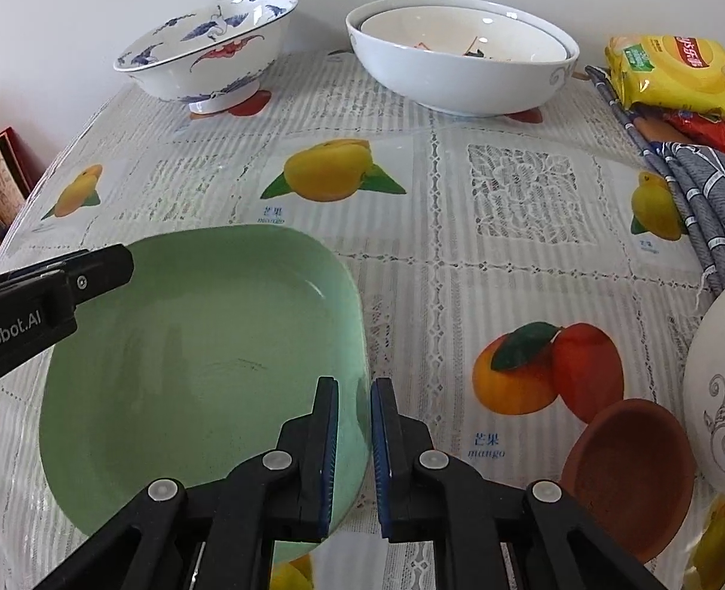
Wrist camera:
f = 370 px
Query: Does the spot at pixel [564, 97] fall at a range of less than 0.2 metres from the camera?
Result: no
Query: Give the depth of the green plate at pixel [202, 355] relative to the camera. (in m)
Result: 0.160 metres
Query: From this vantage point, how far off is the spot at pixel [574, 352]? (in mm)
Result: 162 millimetres
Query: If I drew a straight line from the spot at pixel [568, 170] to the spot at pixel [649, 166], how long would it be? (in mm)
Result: 105 millimetres
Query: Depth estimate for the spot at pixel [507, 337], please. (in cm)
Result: 16.9 centimetres
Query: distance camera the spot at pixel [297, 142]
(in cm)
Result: 25.3 centimetres
